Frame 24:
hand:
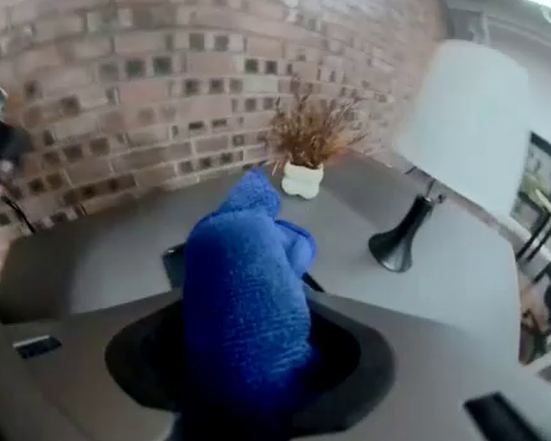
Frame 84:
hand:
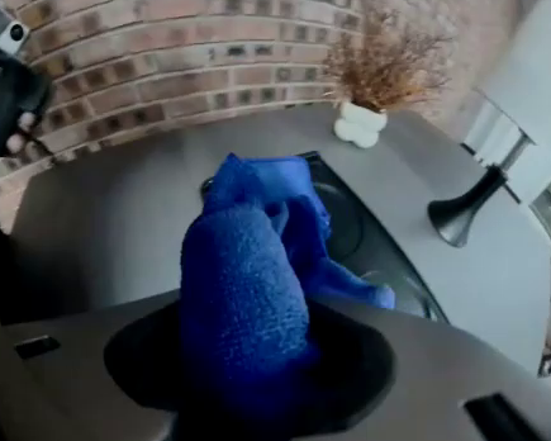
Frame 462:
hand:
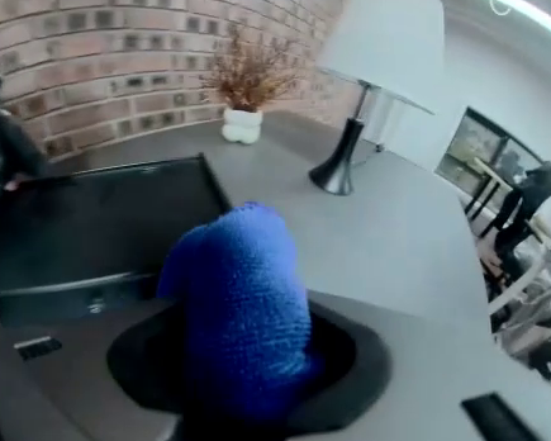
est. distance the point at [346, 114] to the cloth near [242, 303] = 87 inches
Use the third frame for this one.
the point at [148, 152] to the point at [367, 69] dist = 16 inches
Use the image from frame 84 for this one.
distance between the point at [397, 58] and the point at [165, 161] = 16 inches
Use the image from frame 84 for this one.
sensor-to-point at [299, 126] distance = 16 inches
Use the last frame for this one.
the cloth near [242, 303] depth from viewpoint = 3 inches
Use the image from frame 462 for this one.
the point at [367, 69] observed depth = 7 inches
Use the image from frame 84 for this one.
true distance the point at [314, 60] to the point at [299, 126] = 11 inches
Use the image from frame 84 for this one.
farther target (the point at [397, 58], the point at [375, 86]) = the point at [375, 86]
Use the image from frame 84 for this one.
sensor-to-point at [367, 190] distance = 12 inches
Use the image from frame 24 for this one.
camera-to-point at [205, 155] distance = 22 inches
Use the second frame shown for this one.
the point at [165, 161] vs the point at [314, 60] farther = the point at [314, 60]
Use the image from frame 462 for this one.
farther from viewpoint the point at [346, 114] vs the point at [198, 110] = the point at [346, 114]
